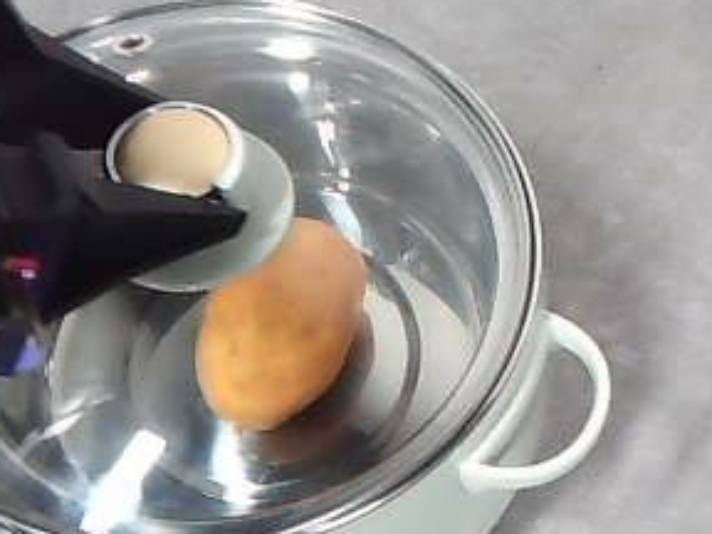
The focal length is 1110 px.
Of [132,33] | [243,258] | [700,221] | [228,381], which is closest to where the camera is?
[243,258]

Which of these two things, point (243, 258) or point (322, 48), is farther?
point (322, 48)

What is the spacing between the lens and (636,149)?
59.6 centimetres

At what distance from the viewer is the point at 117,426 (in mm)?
501

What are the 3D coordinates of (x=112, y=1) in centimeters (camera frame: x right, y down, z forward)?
(-13.9, -15.3, 69.5)

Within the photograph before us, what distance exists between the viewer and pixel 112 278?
364mm

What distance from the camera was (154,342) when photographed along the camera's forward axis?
52.2 cm

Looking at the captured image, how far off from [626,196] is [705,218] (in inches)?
1.69

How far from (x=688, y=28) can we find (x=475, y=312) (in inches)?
10.52

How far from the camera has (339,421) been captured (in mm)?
479

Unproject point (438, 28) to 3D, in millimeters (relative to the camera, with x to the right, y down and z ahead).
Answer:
(48, -137, 657)

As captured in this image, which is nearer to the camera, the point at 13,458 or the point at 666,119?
the point at 13,458

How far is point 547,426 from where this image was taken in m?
0.52

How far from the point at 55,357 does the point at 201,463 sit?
80 millimetres

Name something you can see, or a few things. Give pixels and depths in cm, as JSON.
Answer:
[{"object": "potato", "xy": [283, 320], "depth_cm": 44.3}, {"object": "lid", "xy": [357, 161], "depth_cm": 48.7}]

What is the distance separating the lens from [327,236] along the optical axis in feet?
1.55

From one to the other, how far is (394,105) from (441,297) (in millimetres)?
89

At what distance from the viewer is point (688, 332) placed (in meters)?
0.54
